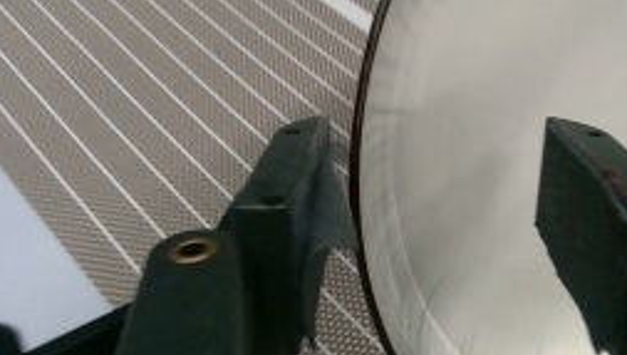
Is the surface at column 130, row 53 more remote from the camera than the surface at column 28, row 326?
yep
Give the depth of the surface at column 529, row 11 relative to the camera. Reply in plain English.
Relative to the camera, the surface at column 529, row 11 sits at a depth of 0.132 m.
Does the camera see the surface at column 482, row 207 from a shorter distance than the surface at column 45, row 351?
nope
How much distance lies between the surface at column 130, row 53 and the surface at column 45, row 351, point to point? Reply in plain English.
Between the surface at column 130, row 53 and the surface at column 45, row 351, the distance is 0.189 m.
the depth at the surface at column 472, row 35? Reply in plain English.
The surface at column 472, row 35 lies at roughly 0.127 m from the camera.
